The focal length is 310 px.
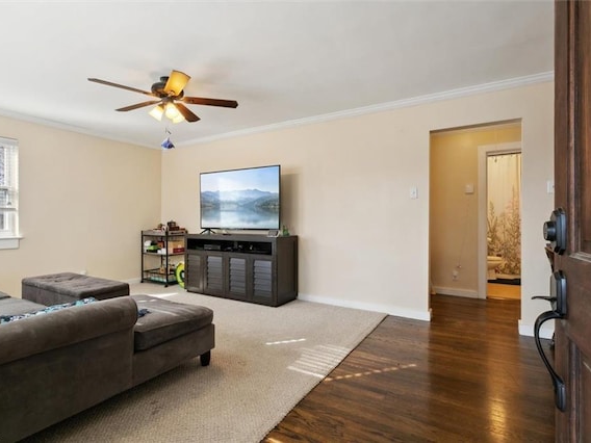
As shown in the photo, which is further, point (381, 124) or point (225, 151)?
point (225, 151)

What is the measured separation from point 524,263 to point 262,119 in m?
3.34

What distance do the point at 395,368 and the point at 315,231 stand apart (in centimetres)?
207

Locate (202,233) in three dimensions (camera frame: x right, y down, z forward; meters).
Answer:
(-1.42, 0.18, 4.73)

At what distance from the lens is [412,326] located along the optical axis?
125 inches

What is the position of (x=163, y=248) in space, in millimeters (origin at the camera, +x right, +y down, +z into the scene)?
(-2147, 432, 5055)

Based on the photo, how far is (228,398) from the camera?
1.88 meters

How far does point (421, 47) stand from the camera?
2380 millimetres

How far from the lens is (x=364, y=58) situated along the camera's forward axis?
255 centimetres

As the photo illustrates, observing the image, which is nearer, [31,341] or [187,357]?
[31,341]

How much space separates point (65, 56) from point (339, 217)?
3065mm

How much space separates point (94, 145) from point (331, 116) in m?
3.54

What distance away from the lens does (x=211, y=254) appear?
14.1 feet

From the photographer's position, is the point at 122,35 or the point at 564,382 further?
the point at 122,35

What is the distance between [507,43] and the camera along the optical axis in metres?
2.32

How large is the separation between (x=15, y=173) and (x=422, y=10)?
474 centimetres

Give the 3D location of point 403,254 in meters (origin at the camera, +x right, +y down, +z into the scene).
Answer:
(1.21, 0.37, 3.48)

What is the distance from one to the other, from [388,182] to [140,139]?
400cm

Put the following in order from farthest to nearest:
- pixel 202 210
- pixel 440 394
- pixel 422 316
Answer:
pixel 202 210 > pixel 422 316 > pixel 440 394

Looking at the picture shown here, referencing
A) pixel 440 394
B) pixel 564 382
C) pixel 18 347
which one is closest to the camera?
pixel 564 382

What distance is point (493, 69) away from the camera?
272 cm

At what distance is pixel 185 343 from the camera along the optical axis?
2099 millimetres

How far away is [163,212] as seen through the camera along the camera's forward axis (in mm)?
5625
